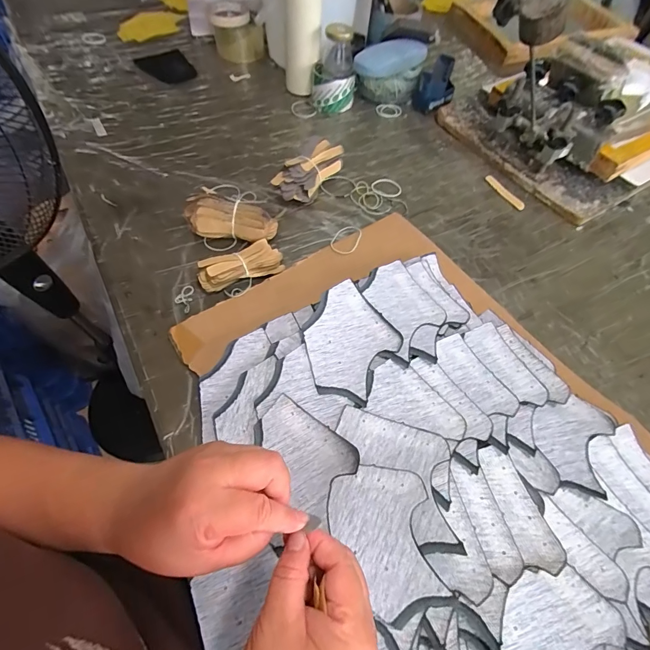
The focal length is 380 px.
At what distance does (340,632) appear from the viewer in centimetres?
20.8

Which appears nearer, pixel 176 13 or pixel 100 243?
pixel 100 243

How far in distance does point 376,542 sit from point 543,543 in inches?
5.40

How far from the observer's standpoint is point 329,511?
32.8 cm

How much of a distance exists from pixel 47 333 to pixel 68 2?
103.8 cm

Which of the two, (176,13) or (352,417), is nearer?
(352,417)

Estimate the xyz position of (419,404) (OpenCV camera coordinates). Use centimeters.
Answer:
(9.5, 8.0, 37.7)

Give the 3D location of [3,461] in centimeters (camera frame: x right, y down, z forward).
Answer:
(-23.9, 10.2, 28.0)

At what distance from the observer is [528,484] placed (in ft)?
1.127

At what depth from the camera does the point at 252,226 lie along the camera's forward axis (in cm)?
50.5

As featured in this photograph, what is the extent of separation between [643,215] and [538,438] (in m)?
0.463

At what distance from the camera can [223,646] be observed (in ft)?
0.962

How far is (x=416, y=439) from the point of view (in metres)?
0.351

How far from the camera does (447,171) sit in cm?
64.1

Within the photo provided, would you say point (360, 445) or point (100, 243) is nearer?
point (360, 445)

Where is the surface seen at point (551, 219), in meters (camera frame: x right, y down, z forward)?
(0.356, -0.166, 0.589)

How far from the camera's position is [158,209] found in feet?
1.826

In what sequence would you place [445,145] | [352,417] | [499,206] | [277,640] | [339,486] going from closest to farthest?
[277,640], [339,486], [352,417], [499,206], [445,145]

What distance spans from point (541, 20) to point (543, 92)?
9.69 inches

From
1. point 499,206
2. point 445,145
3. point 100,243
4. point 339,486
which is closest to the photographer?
point 339,486

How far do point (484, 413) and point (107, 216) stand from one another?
0.550m

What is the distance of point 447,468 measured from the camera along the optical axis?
1.107ft

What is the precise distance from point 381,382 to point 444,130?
1.792ft
